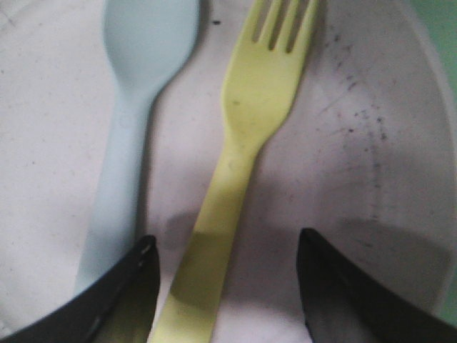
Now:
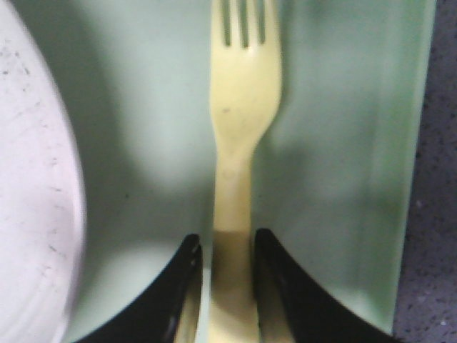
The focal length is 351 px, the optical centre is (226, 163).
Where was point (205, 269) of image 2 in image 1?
on the gripper
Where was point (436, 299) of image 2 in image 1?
out of view
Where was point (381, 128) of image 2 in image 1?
out of view
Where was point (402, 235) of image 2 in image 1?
out of view
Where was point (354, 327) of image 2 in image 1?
on the gripper
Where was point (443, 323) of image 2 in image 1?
out of view
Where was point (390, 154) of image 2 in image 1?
out of view
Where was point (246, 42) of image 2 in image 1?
moved
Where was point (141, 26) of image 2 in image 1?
out of view
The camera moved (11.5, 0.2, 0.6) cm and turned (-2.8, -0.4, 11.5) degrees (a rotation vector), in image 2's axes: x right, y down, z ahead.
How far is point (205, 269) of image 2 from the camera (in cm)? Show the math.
In image 1: it moves with the camera, so can't triangulate
Depth by eye ≈ 9.2 cm
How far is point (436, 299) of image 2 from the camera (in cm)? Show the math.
In image 1: out of view, so can't triangulate
Depth by eye ≈ 13.6 cm
